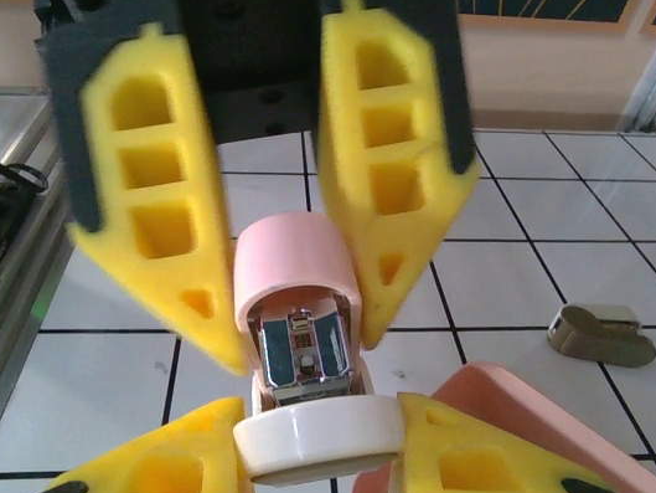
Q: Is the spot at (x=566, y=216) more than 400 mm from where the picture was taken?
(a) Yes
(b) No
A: (a)
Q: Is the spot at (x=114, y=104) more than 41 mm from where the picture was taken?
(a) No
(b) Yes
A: (b)
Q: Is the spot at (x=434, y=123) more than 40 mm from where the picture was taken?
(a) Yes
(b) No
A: (a)
